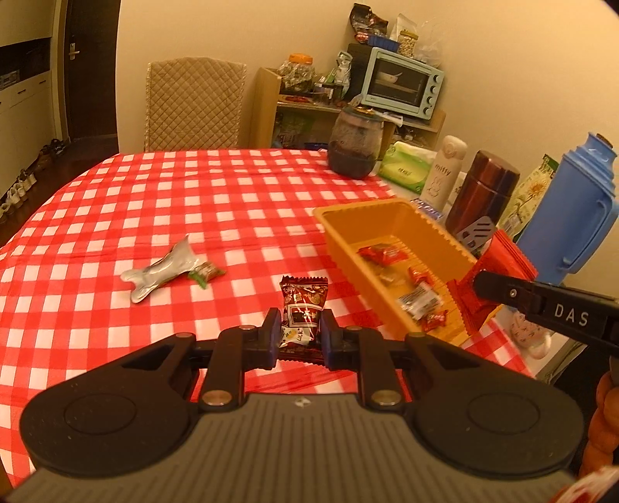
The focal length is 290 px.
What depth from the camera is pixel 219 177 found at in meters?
0.575

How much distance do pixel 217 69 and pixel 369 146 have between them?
81.1 cm

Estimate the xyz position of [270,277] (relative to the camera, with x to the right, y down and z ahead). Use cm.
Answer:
(-4.2, 4.5, 38.9)

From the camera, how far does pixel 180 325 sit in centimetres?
30.4

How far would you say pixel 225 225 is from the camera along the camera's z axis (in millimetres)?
459

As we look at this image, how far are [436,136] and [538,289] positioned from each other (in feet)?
4.920

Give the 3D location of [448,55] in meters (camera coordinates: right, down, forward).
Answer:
(0.767, -0.988, 1.123)

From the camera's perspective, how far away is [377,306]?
355mm

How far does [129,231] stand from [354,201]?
17.28 inches

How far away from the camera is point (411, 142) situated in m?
1.346

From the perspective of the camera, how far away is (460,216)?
21.88 inches

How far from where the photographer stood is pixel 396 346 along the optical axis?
95mm

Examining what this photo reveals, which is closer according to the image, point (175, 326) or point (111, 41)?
point (175, 326)

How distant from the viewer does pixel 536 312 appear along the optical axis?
107 millimetres

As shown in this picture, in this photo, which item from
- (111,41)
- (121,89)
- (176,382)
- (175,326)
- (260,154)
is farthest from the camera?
(111,41)

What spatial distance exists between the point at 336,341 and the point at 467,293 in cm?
13.7

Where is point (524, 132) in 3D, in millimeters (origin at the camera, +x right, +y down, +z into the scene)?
(905, -453, 847)

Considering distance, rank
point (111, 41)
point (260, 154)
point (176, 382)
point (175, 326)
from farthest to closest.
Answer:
point (111, 41), point (260, 154), point (175, 326), point (176, 382)

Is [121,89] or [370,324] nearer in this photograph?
[370,324]

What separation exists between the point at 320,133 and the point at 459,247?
50.89 inches

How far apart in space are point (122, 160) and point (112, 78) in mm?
2501

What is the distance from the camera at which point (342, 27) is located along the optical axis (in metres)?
1.185

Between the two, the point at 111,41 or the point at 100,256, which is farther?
the point at 111,41
